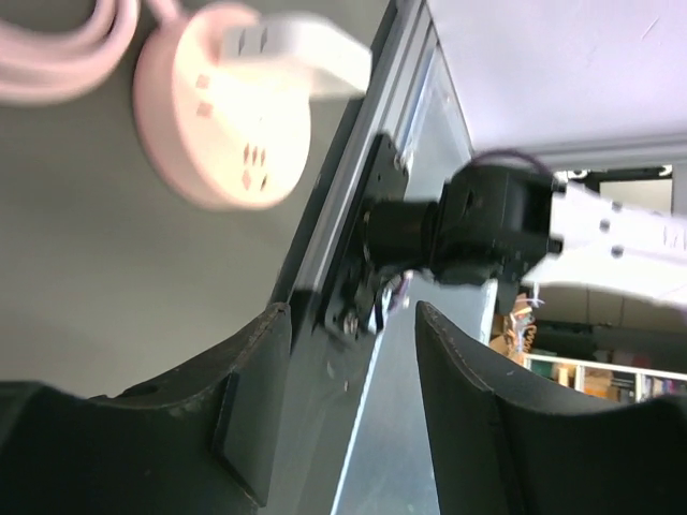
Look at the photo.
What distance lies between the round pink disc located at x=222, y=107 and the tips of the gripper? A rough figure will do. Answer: From the end effector fingertips to the round pink disc located at x=222, y=107 it is 0.13 m.
